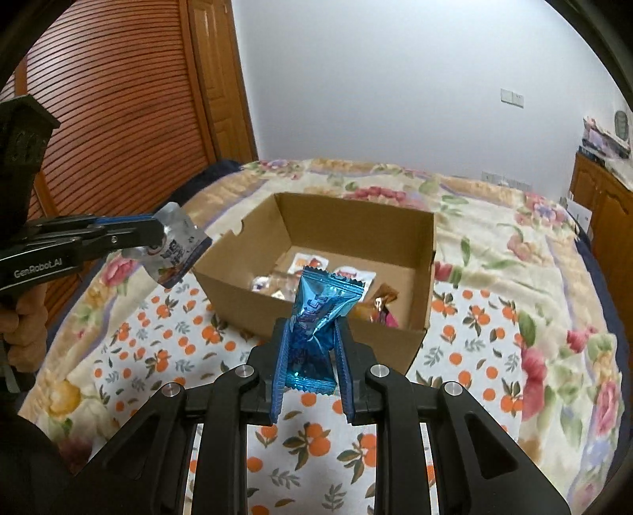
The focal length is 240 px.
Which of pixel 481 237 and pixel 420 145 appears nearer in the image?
pixel 481 237

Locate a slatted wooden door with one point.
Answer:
[119,99]

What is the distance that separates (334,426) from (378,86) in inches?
68.68

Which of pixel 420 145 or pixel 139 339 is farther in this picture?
pixel 420 145

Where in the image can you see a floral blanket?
(534, 254)

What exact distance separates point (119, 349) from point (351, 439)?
440mm

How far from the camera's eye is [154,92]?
58.1 cm

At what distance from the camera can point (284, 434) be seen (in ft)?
0.801

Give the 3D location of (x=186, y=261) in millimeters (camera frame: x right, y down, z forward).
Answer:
(-111, -1, 200)

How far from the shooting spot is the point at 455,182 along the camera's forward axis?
29.27 inches

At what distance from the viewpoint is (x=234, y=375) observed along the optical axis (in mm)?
75

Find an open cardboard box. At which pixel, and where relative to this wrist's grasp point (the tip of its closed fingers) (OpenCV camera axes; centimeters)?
(429, 277), offset (13.9, -1.9, 13.0)

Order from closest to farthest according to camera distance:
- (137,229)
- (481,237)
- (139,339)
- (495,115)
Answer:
(137,229)
(139,339)
(481,237)
(495,115)

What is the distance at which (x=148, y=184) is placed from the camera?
69.9 centimetres

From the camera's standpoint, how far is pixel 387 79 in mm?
1195

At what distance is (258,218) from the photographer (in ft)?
1.433

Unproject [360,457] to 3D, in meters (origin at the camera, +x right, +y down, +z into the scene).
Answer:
(0.059, 0.226, 0.211)

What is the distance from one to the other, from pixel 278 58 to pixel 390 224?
5.786ft

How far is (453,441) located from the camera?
0.044 metres

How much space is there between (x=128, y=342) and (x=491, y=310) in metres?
0.677

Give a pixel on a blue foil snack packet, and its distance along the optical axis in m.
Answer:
[321,317], 0.120 m
